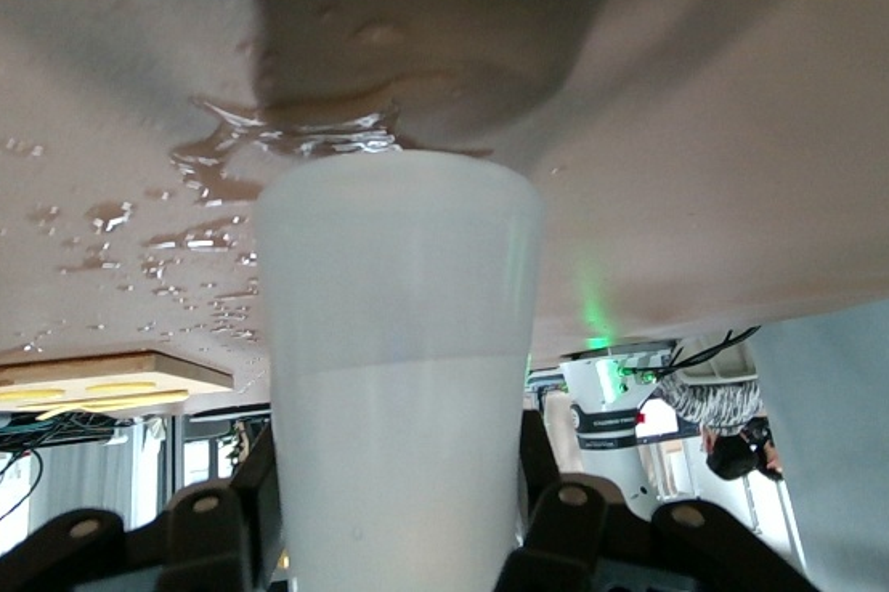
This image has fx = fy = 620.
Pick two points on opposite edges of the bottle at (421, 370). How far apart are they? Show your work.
Physical size ≈ 5.4 cm
Edge pixels: (270, 370), (525, 370)
Apparent size = 525 - 270 = 255 px
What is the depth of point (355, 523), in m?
0.114
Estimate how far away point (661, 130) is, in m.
0.183
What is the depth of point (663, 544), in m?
0.102
